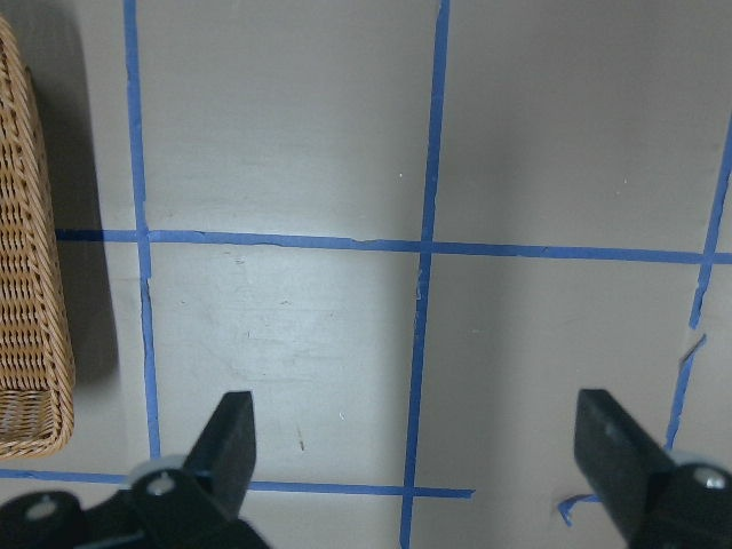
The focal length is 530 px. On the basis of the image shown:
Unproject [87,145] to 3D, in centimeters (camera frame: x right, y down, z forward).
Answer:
(-22.9, -10.6, 43.0)

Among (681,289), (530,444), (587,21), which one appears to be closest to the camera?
(587,21)

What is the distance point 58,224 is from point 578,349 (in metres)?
0.457

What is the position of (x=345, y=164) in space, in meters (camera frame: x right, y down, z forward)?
(-0.019, -0.092, 0.434)

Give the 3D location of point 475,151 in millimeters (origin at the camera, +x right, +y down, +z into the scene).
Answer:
(86, -102, 432)

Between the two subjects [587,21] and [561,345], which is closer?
[587,21]

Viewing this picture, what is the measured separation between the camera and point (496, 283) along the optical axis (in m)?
0.454

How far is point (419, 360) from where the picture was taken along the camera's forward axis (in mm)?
469

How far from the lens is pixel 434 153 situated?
17.00 inches

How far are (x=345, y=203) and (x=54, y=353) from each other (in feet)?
0.859

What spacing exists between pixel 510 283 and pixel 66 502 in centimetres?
40.2

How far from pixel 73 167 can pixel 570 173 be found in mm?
407

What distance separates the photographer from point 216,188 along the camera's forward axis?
17.23 inches

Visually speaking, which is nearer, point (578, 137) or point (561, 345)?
point (578, 137)

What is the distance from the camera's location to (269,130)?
0.428 meters

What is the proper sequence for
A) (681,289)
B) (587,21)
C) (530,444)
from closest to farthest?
1. (587,21)
2. (681,289)
3. (530,444)

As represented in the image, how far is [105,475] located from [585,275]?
47.0 centimetres

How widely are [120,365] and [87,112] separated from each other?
21.5cm

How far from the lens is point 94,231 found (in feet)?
1.461

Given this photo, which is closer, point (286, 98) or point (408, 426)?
point (286, 98)

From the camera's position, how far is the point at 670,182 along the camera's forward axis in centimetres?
43.6

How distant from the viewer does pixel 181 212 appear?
0.442 metres

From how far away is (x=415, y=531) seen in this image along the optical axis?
0.505 metres
